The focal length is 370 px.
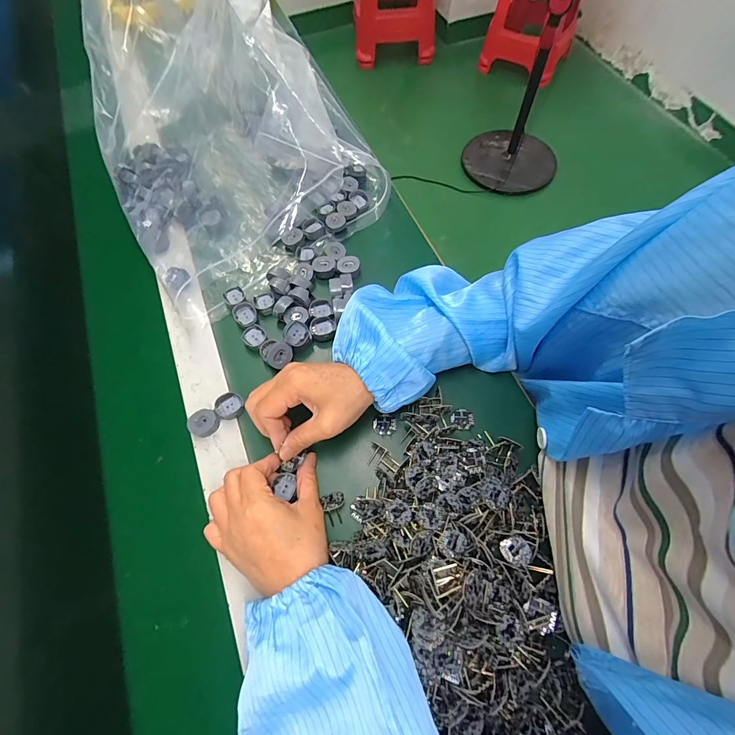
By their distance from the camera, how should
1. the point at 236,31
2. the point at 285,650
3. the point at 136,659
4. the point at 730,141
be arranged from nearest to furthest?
the point at 285,650, the point at 136,659, the point at 236,31, the point at 730,141

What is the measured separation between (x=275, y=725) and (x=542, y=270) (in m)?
0.405

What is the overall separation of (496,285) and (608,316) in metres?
0.137

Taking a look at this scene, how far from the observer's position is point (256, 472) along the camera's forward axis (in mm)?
328

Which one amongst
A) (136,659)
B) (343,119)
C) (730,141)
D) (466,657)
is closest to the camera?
(466,657)

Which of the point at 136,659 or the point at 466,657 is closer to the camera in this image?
the point at 466,657

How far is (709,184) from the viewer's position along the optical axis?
0.209 meters

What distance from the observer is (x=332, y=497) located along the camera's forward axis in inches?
13.97

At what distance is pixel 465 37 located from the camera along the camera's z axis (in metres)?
1.766

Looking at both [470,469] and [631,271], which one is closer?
[631,271]

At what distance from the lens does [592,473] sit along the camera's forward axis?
294 millimetres

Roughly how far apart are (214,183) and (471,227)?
4.279 ft

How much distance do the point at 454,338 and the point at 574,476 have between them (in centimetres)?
15.8

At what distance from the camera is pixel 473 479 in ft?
1.136

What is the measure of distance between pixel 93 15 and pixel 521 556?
0.823 m

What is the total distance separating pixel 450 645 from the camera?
0.279 meters

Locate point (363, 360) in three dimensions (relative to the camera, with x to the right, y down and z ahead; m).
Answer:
(-0.003, -0.006, 0.339)

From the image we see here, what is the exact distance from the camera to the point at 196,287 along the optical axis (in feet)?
1.482

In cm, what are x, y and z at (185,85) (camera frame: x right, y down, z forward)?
(-27.7, -42.9, 56.4)

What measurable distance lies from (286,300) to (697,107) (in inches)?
80.09

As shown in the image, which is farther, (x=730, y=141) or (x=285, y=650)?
(x=730, y=141)

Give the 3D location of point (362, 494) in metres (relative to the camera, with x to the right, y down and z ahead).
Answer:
(-0.005, 0.125, 0.365)

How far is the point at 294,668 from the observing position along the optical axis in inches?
9.58
